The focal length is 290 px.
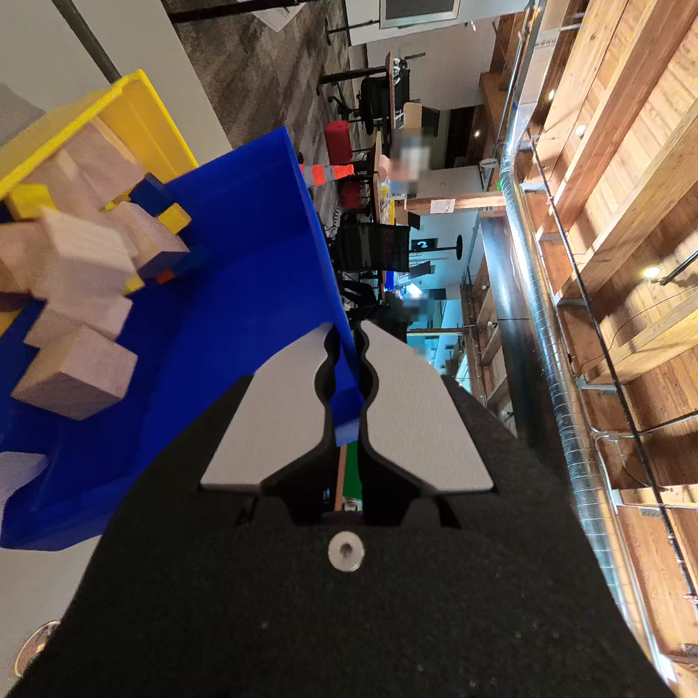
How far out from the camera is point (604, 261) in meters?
3.375

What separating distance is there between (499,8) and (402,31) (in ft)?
4.779

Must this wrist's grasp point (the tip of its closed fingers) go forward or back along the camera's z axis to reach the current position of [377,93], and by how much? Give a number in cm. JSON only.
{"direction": "forward", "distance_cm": 371.1}

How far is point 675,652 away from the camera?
8.098ft

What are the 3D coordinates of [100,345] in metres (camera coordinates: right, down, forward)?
(-0.167, -0.002, 0.198)

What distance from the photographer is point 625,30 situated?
333.1cm

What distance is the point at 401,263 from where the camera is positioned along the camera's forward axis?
8.951 feet

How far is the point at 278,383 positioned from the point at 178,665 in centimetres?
6.1

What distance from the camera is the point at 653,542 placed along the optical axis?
2.800 meters

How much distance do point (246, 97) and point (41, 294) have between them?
7.665 feet

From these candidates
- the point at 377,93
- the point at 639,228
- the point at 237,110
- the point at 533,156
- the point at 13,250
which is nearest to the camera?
the point at 13,250

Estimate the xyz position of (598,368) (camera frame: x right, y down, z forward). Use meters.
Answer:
(2.752, 0.219, 3.234)

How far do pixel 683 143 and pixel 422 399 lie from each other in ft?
12.341

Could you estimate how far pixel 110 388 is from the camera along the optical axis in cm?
19.5

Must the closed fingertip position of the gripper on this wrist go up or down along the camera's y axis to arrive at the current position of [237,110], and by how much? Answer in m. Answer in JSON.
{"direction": "up", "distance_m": 1.425}

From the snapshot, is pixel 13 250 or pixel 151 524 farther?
pixel 13 250

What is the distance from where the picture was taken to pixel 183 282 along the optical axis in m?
0.333

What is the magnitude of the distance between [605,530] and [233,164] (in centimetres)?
380.1

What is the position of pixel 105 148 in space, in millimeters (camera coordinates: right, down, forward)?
(-190, -156, 229)

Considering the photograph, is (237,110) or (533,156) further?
(533,156)

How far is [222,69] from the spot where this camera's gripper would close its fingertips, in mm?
2237

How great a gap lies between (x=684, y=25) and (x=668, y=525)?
165.52 inches

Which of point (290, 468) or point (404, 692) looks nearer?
point (404, 692)

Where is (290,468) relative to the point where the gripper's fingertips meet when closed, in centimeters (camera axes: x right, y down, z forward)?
(-1.3, 3.7, -7.7)

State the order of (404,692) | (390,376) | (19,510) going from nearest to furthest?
(404,692) < (390,376) < (19,510)

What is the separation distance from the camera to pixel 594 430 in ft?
10.723

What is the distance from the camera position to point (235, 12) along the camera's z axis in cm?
112.7
